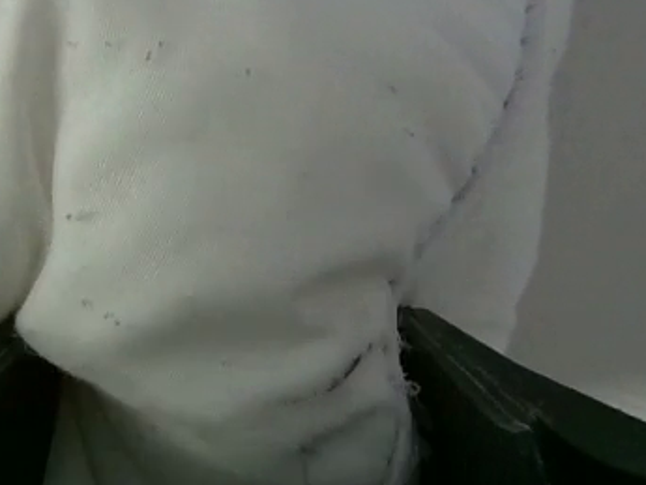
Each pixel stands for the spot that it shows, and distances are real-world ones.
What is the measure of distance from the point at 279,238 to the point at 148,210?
1.9 cm

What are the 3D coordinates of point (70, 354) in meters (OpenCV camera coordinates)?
(-0.037, 0.016, 0.103)

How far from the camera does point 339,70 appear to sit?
108 millimetres

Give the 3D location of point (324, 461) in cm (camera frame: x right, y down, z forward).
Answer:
(0.0, 3.2, 11.0)

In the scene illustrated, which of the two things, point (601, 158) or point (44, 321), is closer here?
point (44, 321)

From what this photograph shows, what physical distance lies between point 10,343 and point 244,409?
0.04 meters

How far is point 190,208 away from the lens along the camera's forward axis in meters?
0.10

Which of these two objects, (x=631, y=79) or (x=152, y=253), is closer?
(x=152, y=253)

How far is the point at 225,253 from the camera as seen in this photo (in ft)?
0.33

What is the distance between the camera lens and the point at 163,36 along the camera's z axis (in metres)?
0.10

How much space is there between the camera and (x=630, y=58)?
23.8cm

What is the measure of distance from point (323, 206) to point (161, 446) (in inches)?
1.71

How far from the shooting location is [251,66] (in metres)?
0.10

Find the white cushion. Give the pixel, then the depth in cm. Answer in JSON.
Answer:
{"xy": [190, 146], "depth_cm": 10.1}

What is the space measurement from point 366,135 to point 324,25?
17mm

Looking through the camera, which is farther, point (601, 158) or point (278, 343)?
point (601, 158)

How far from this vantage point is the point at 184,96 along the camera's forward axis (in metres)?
0.10

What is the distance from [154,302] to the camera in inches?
3.93
